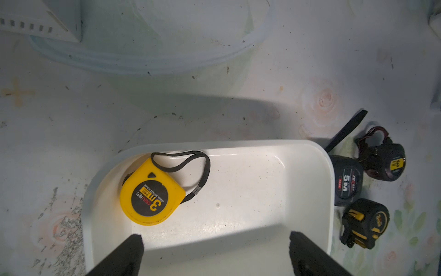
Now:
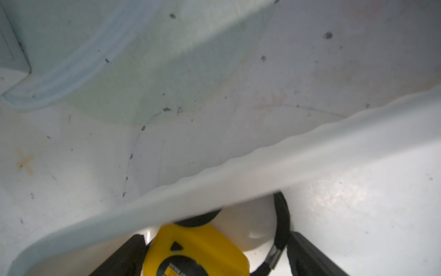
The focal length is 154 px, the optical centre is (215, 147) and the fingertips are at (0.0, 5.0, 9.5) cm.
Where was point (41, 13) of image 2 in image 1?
[113, 22]
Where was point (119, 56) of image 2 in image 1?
[157, 75]
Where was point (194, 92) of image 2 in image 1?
[190, 113]
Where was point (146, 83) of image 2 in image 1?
[167, 96]
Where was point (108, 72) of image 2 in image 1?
[145, 78]
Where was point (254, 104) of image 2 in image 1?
[214, 130]
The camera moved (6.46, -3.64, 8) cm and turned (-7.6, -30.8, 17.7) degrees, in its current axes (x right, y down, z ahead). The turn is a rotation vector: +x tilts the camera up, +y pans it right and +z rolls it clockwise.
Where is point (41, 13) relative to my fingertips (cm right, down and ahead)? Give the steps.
Match in image 1: (113, 22)
Lens distortion: small
With the camera's turn undone = (113, 22) rotated by (7.6, 30.8, -17.7) degrees = (173, 41)
Shift in x = 173 - 41 = 132 px
Pixels from centre = 173 - 215 = -42 px
Depth = (focal length * move right - pixels from centre * move ahead) / shift = (154 * 6.46 - (-42) * 8) / 132 = (994.84 - (-336)) / 132 = 1330.84 / 132 = 10.1 cm
Right of the camera: about -11.4 cm
Down from the camera: about -8.3 cm
Offset = (right, down, depth) - fingertips = (-11.4, -8.3, 10.1) - (0.0, 5.0, 9.5) = (-11.4, -13.3, 0.6) cm
Between the fingers? no
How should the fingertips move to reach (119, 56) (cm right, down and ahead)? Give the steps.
Match in image 1: (157, 75)
Lens distortion: small
With the camera's turn undone = (157, 75) rotated by (7.6, 30.8, -17.7) degrees = (219, 65)
Shift in x = 219 - 119 = 100 px
Pixels from centre = 219 - 215 = 4 px
Depth = (focal length * move right - pixels from centre * move ahead) / shift = (154 * 6.46 - 4 * 8) / 100 = (994.84 - 32) / 100 = 962.84 / 100 = 9.6 cm
Right of the camera: about -6.0 cm
Down from the camera: about -5.3 cm
Offset = (right, down, depth) - fingertips = (-6.0, -5.3, 9.6) - (0.0, 5.0, 9.5) = (-6.0, -10.3, 0.1) cm
Between the fingers? no
